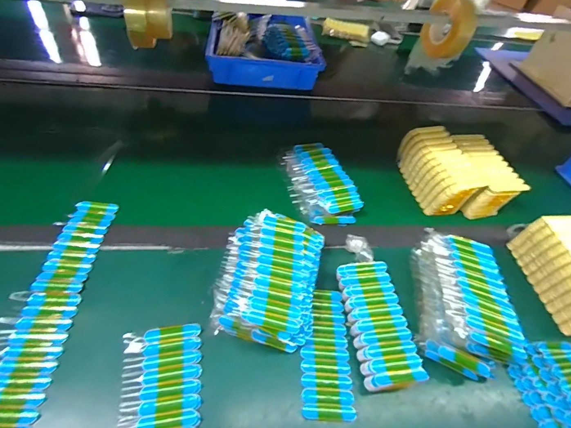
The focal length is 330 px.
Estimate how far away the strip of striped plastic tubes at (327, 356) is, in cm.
42.7
